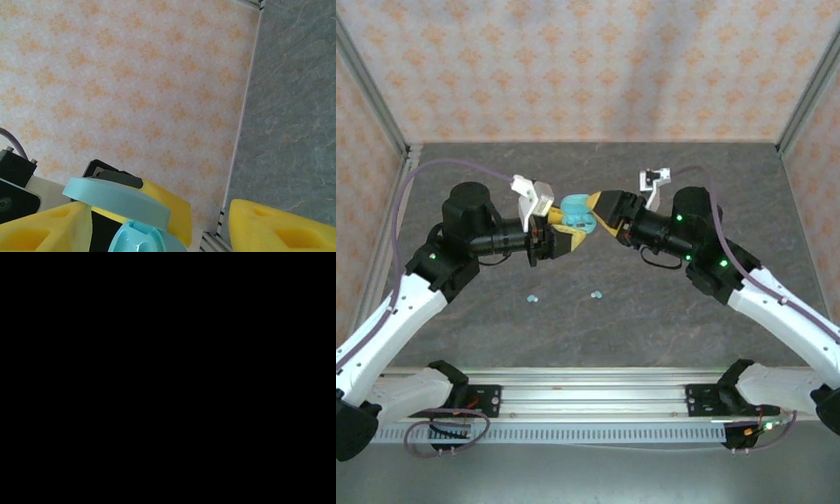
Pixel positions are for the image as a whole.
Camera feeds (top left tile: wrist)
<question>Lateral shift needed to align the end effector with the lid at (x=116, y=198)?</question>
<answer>16 mm to the left</answer>
